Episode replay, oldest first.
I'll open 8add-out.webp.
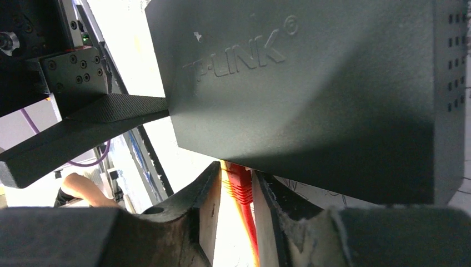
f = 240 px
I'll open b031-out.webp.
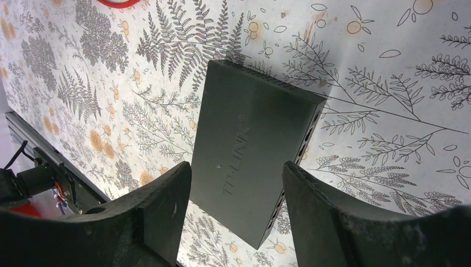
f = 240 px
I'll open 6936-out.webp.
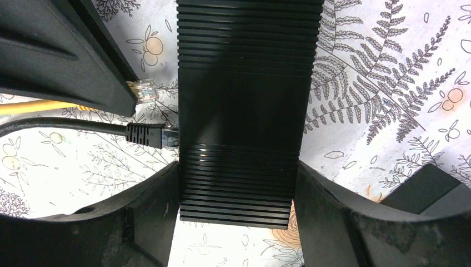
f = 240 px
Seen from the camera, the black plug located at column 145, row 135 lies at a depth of 5.4 inches.
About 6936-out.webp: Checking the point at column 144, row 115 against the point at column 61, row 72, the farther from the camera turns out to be the point at column 144, row 115.
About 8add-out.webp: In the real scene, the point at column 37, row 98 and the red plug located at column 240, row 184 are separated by 5.9 inches, point to point.
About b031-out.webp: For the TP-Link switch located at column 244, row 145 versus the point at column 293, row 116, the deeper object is the TP-Link switch located at column 244, row 145.
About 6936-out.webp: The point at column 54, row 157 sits 6.5 inches from the camera.
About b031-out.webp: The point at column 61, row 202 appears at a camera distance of 24.9 inches.
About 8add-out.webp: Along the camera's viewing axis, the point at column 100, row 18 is 15.2 inches out.
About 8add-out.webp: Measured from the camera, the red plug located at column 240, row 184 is 5.7 inches away.
